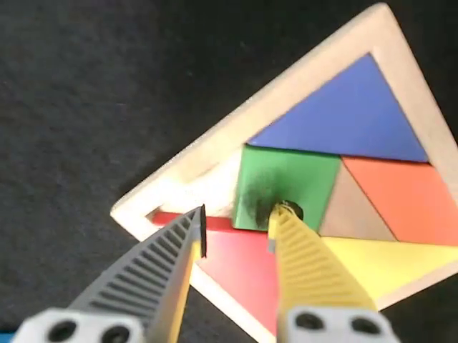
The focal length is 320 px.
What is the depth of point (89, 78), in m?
0.10
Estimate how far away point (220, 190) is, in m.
0.12
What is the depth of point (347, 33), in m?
0.09
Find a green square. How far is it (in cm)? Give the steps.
Location: (290, 179)
Edges: (237, 186), (331, 197)
Apparent size = √((331 - 237)² + (197 - 186)²) = 95 px
Actual size ≈ 3.6 cm
Distance from the camera = focal length × actual size / apparent size = 320 × 3.6 / 95 = 12.1 cm
